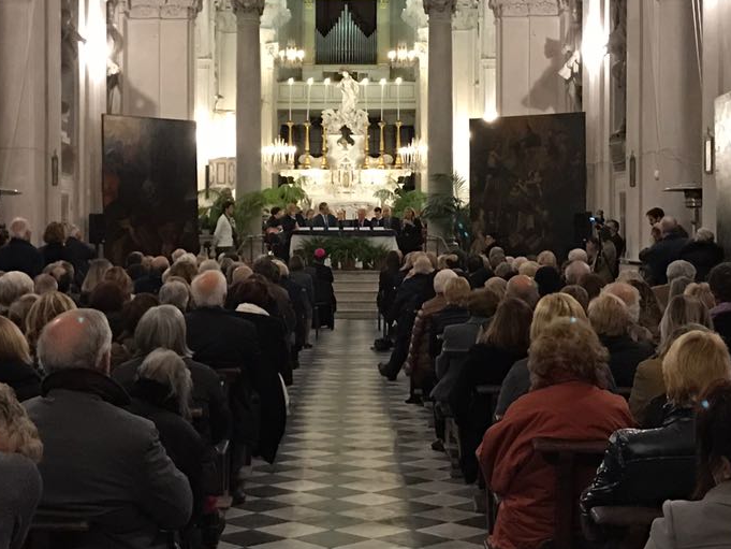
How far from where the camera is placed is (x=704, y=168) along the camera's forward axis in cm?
1666

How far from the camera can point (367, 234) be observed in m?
28.8

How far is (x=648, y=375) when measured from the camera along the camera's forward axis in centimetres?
580

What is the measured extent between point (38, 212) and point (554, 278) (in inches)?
389

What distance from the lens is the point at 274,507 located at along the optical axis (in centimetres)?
857

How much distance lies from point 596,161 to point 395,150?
15076 mm

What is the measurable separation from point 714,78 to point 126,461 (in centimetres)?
1287

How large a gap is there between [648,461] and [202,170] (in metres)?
27.8

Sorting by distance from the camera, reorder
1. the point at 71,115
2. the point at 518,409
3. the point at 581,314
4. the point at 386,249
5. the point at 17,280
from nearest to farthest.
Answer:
1. the point at 518,409
2. the point at 581,314
3. the point at 17,280
4. the point at 71,115
5. the point at 386,249

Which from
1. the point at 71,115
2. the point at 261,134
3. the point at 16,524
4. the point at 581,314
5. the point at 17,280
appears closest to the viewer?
the point at 16,524

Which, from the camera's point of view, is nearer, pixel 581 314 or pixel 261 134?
pixel 581 314

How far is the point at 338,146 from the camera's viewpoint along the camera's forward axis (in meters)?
37.4

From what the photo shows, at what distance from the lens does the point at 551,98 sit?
2781 cm

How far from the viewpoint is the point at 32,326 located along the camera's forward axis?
6.58 metres

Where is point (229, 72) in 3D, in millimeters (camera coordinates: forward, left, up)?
(35515, 3145, 4655)

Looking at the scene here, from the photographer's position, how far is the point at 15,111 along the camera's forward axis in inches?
731

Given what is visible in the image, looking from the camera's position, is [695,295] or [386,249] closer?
[695,295]

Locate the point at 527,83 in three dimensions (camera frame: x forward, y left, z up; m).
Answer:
(27.69, -2.90, 3.42)

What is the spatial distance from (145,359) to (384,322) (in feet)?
42.7

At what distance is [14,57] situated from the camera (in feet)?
61.3

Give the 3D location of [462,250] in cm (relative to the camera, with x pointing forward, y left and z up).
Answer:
(2506, -155, 39)

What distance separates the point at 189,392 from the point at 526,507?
1.46 m

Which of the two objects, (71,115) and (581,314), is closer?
(581,314)
